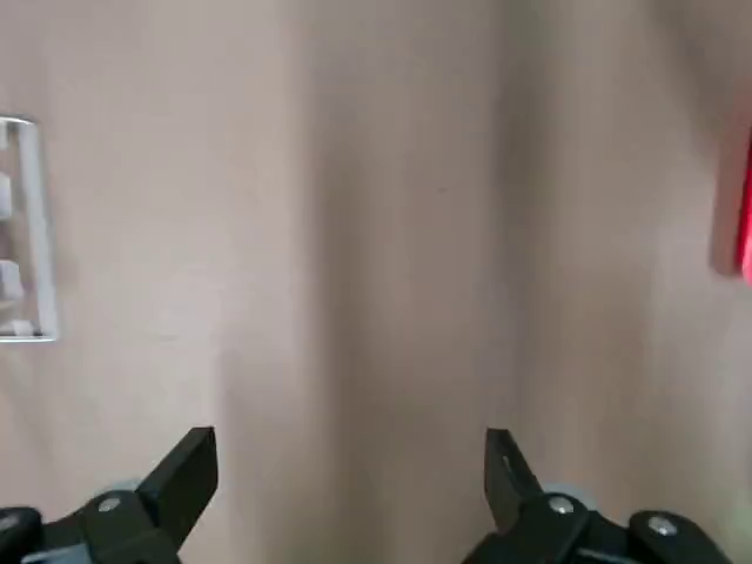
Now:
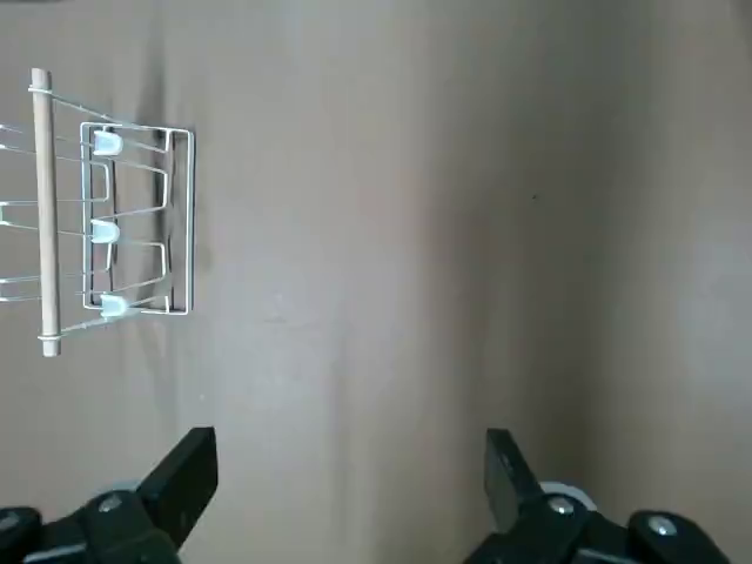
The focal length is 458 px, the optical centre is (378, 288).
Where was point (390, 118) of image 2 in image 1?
[276, 105]
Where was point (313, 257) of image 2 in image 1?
[199, 266]
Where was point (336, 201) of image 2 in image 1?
[220, 201]
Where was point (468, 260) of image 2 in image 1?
[372, 259]
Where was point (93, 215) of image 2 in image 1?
out of view
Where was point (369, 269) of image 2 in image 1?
[264, 275]
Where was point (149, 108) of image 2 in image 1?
out of view
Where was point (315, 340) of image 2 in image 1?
[210, 356]
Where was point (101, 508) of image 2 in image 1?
on the gripper
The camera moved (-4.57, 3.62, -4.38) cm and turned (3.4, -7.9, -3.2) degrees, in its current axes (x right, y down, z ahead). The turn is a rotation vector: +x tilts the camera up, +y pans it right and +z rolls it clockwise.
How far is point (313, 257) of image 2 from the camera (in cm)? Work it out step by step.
In image 1: (199, 266)
Lens distortion: small
Without the rotation = (199, 266) rotated by (-3.4, 7.9, 3.2) degrees = (269, 286)
Disparity in x = 269 - 313 = -44 px
Pixels from centre = 269 - 378 = -109 px
Depth = (focal length · move right - pixels from centre · move ahead) / disparity = (458 · (-4.57) - (-109) · (-4.38)) / (-44) = (-2093.06 - 477.42) / (-44) = -2570.48 / (-44) = 58.4 cm
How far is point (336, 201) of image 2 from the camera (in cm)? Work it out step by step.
In image 1: (220, 201)
Lens distortion: small
Without the rotation = (220, 201) rotated by (-3.4, 7.9, 3.2) degrees = (293, 225)
Disparity in x = 293 - 336 = -43 px
Pixels from centre = 293 - 378 = -85 px
Depth = (focal length · move right - pixels from centre · move ahead) / disparity = (458 · (-4.57) - (-85) · (-4.38)) / (-43) = (-2093.06 - 372.3) / (-43) = -2465.36 / (-43) = 57.3 cm
